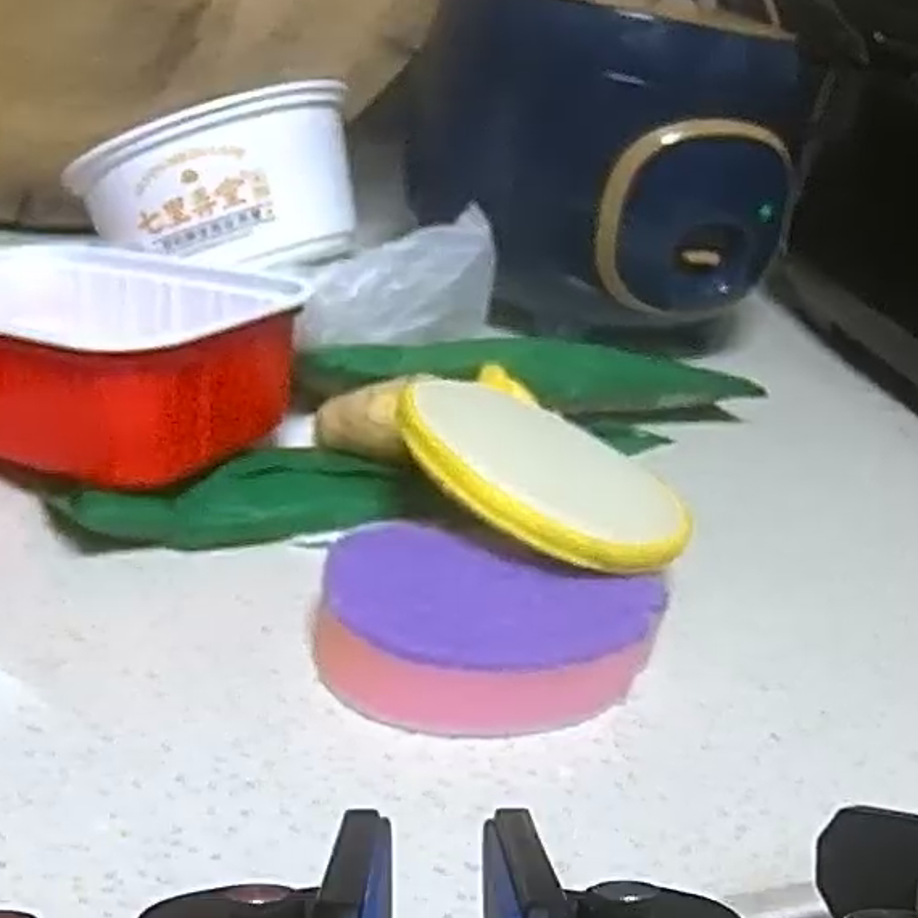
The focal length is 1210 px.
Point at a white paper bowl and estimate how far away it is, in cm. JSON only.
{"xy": [224, 189], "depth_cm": 51.1}
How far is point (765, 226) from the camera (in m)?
0.591
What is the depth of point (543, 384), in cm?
52.6
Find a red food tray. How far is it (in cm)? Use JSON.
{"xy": [87, 379], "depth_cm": 38.8}
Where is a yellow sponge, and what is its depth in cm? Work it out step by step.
Location: (541, 475)
Edge pixels: (399, 394), (674, 562)
Size in pixels = sqrt((674 - 399)^2 + (562 - 394)^2) = 322 px
True size: about 10.9 cm
Distance from the camera = focal length * true size / size in pixels = 1210 * 10.9 / 322 = 41.0 cm
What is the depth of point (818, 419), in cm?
61.4
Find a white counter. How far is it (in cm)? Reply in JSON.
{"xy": [31, 709], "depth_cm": 34.2}
